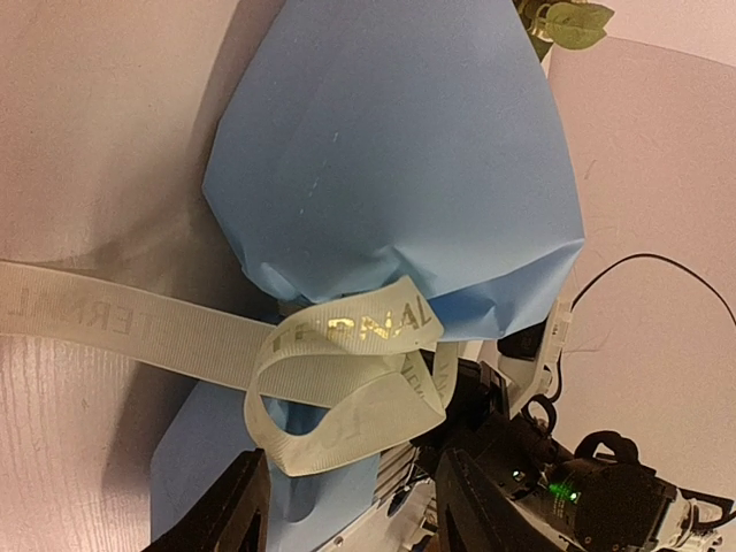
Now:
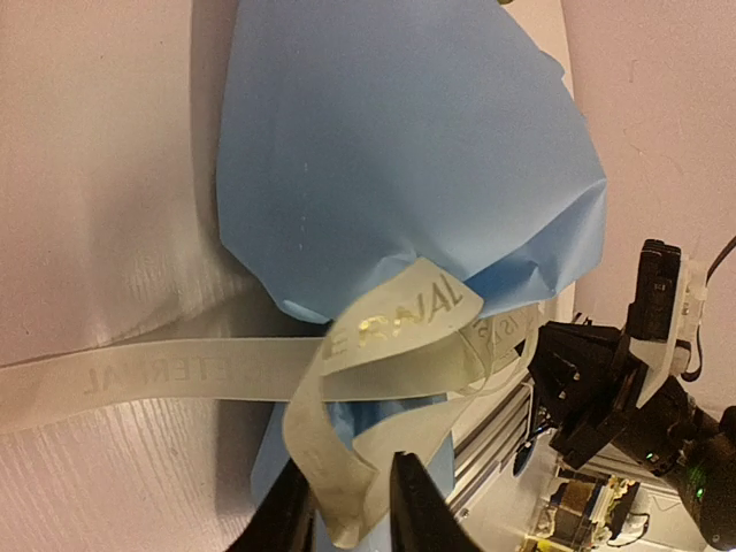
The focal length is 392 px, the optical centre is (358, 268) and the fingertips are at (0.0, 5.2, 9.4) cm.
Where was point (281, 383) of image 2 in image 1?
[226, 364]
